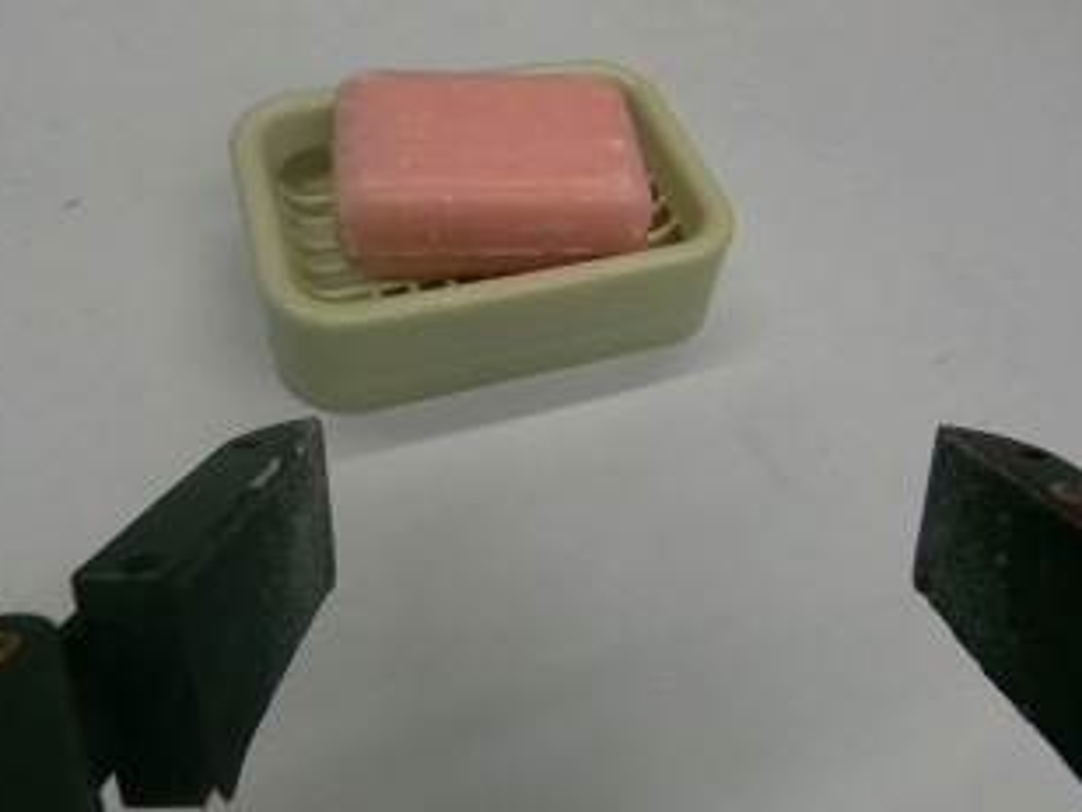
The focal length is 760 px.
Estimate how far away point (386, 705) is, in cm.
15.8
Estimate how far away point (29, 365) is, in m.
0.189
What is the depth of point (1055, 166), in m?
0.283
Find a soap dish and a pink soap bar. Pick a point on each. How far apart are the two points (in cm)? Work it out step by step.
Soap dish: pixel (383, 341), depth: about 17.6 cm
Pink soap bar: pixel (491, 176), depth: about 18.0 cm
Offset across the image: about 4.7 cm
Depth offset = 18.0 - 17.6 = 0.4 cm
Straight-line distance = sqrt(offset across the image^2 + depth offset^2) = sqrt(4.7^2 + 0.4^2) = 4.7 cm
